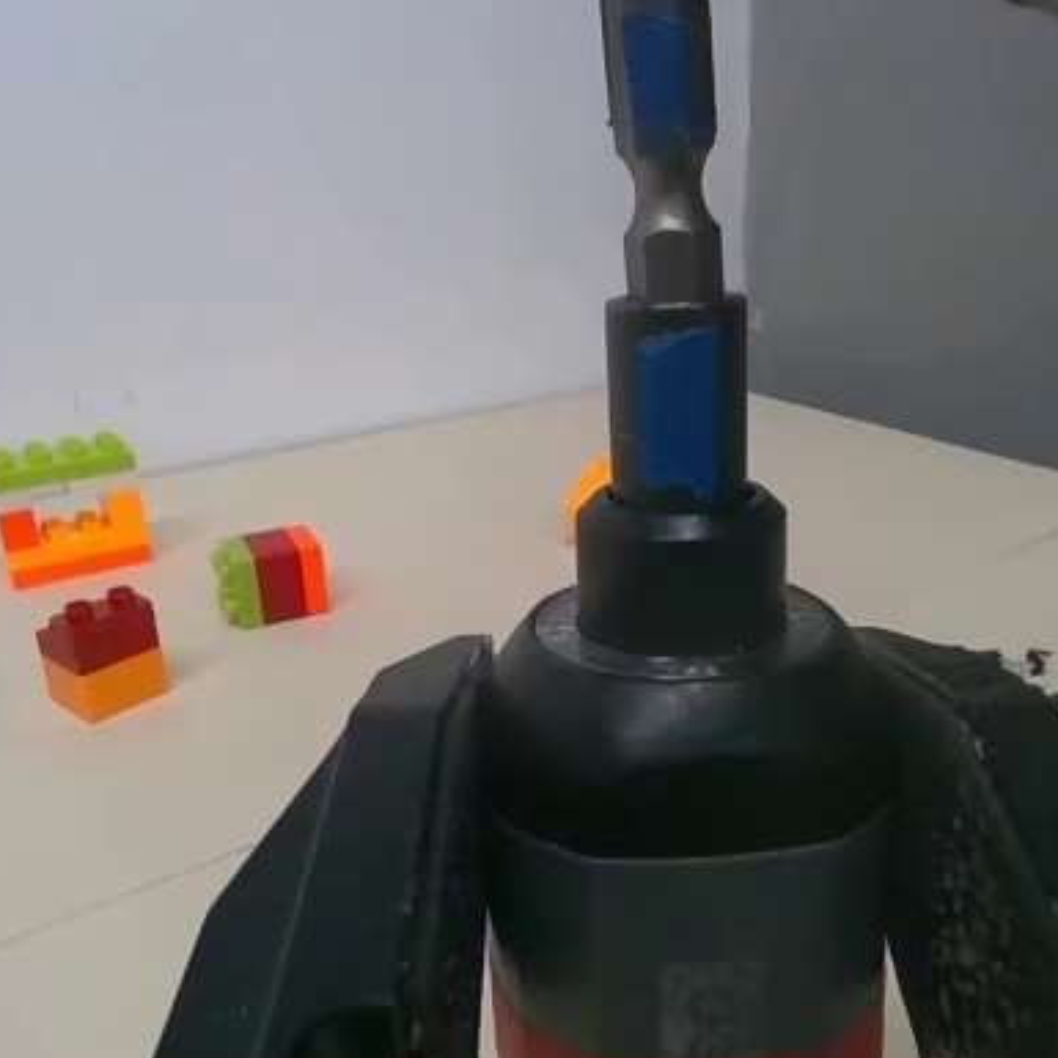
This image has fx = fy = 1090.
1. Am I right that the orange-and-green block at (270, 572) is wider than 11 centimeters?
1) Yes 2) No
2
